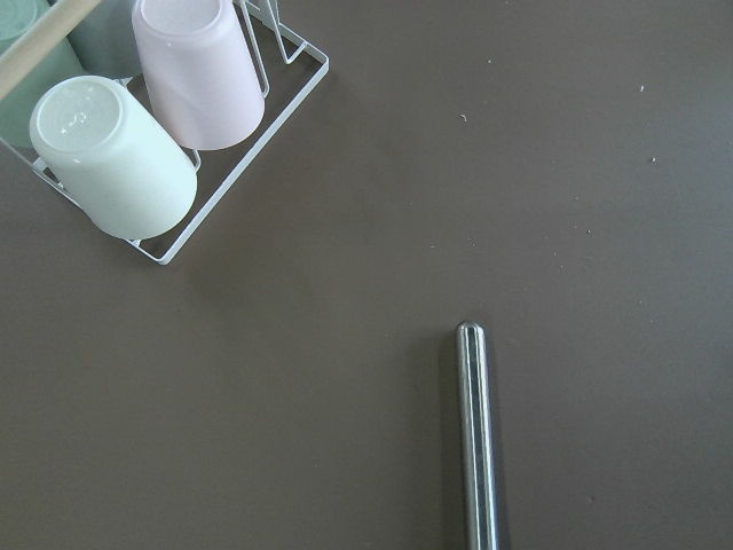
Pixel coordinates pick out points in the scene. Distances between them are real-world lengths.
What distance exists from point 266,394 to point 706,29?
0.539 m

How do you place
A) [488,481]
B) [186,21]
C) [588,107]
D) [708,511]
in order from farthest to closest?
[588,107]
[708,511]
[488,481]
[186,21]

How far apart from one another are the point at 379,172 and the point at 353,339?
0.147 metres

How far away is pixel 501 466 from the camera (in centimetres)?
42.0

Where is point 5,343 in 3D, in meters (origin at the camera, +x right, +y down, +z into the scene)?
(-0.280, 0.050, 0.410)

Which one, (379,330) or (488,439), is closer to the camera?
(488,439)

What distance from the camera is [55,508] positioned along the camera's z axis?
389 mm

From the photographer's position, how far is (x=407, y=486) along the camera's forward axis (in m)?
0.412

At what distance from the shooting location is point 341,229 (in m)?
0.449

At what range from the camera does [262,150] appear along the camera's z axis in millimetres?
458

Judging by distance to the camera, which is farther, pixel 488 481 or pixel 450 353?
pixel 450 353

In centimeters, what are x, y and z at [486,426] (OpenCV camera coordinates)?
(9.1, 11.3, 40.5)

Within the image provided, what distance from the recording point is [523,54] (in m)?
0.496

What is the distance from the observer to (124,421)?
0.405m

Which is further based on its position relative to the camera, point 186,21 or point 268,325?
point 268,325

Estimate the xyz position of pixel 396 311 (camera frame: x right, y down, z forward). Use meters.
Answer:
(0.024, 0.027, 0.439)

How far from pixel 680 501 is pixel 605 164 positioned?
0.949ft

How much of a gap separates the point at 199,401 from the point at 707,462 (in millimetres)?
411

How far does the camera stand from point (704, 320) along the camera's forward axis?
1.500ft

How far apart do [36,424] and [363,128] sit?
35.2cm

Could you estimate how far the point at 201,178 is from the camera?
448 millimetres

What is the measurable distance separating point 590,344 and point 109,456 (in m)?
0.391

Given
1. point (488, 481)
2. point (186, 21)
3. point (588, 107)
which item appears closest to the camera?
point (186, 21)
